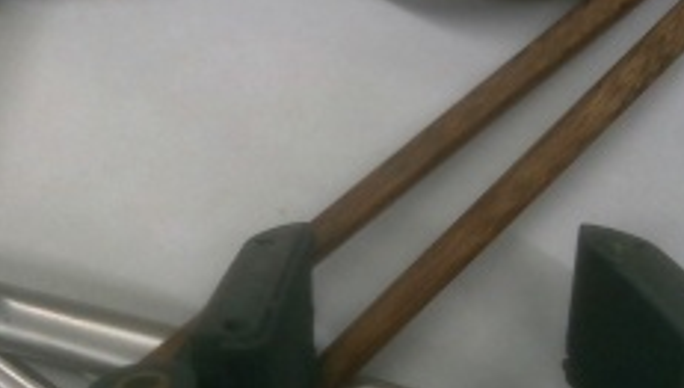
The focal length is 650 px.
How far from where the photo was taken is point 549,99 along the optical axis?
12.0 centimetres

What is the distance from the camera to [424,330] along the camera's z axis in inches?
4.56

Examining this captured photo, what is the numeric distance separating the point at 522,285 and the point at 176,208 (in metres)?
0.066

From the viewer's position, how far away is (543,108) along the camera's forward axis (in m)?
0.120

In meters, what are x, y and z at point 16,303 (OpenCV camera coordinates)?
(-0.056, 0.019, 0.114)

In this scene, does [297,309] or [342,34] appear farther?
[342,34]

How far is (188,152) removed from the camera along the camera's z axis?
0.126 meters

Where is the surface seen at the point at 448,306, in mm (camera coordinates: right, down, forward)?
(20, 21, 116)

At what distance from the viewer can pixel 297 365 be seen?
8.2 cm

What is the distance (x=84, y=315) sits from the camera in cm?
11.5

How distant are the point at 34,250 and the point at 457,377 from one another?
0.084 m

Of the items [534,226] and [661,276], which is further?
[534,226]

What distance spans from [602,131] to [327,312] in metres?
0.061

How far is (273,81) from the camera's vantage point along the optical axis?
12.6cm

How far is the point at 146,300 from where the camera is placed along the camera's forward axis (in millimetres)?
122

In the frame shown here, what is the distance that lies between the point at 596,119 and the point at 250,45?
0.067 m

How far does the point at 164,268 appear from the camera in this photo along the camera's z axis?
12.3 centimetres

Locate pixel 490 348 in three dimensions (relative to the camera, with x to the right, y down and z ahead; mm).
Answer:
(27, 28, 114)

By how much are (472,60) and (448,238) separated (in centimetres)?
3.5

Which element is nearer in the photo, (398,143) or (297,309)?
(297,309)
